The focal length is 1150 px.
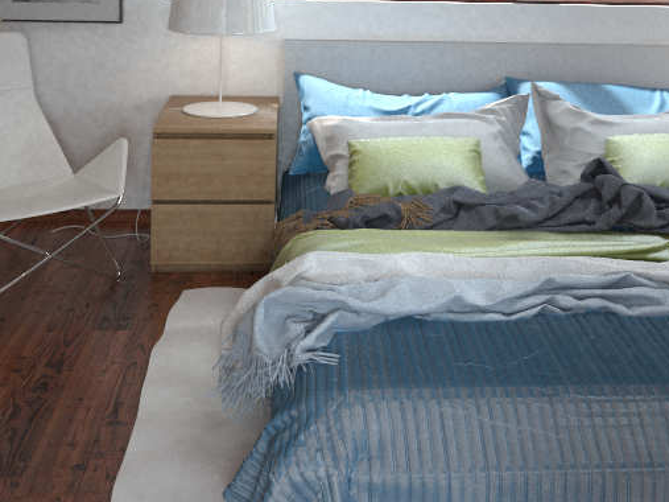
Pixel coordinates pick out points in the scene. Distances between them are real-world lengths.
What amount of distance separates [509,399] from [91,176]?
6.66 ft

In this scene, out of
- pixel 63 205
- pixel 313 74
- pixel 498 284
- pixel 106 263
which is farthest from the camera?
pixel 313 74

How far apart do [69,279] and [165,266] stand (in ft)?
1.07

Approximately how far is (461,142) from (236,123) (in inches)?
31.6

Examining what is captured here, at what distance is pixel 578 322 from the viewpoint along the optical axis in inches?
118

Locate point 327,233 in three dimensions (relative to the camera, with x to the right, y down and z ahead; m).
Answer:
(-0.02, -0.05, 3.42)

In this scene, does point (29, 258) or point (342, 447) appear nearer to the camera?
point (342, 447)

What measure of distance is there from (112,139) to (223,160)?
0.80 metres

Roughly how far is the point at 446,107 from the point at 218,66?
0.94m

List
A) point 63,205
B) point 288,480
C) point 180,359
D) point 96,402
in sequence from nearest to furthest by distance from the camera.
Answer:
point 288,480 < point 96,402 < point 180,359 < point 63,205

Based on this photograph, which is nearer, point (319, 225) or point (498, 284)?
point (498, 284)

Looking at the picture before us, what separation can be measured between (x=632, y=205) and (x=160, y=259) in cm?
167

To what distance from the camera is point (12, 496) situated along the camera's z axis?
283 centimetres

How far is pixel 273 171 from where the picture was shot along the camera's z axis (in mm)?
4114

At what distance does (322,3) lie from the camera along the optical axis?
4.56 m

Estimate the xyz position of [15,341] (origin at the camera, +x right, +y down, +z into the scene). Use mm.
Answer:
(-942, 250, 3647)

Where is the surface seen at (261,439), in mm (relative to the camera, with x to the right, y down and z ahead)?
(-152, 387, 2656)

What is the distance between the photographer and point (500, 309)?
3014mm

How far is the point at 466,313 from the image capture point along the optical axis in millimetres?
2996

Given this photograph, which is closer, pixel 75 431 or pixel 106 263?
pixel 75 431

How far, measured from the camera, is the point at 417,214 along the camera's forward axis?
357 centimetres

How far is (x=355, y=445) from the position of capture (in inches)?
99.1

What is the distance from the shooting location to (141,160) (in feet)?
15.5
